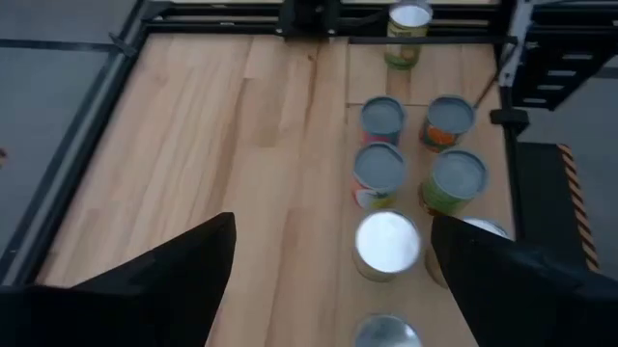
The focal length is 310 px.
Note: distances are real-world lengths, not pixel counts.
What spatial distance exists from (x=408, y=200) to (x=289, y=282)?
21.2 cm

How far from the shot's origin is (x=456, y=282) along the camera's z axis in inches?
3.65

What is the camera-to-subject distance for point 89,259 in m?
0.503

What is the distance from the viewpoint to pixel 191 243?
79mm

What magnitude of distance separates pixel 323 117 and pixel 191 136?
0.248 meters

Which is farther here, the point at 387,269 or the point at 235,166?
the point at 235,166

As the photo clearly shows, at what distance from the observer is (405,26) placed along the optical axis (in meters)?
0.518

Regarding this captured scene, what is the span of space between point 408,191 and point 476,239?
38.5cm

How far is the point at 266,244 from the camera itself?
1.588 ft

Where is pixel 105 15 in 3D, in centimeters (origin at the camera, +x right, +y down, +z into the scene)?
(-143.8, -112.8, 216.7)

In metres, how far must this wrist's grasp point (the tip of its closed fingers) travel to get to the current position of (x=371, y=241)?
0.235

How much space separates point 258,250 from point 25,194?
1.829 metres

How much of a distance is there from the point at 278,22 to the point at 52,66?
2.164m

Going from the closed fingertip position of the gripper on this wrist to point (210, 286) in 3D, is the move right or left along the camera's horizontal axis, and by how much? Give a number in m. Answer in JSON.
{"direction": "left", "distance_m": 0.037}

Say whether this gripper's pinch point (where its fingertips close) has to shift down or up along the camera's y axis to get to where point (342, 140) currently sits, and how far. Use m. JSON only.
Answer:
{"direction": "up", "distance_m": 0.082}

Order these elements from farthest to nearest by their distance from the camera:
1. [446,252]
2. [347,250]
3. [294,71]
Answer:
1. [294,71]
2. [347,250]
3. [446,252]

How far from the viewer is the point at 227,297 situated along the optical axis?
0.458 m

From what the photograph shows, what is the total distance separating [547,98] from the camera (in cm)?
69.3

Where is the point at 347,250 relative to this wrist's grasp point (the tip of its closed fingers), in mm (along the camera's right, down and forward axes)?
(39, 82, 320)

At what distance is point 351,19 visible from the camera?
0.641 metres

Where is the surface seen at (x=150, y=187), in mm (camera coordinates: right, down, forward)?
(-283, 19, 547)

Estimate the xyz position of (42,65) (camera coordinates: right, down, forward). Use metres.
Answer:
(-1.762, -0.734, 2.034)

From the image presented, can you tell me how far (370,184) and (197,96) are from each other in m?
0.421

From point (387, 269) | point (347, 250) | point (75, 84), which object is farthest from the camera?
point (75, 84)

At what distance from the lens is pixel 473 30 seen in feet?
1.996

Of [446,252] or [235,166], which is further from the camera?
[235,166]

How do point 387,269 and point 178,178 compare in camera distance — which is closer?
point 387,269
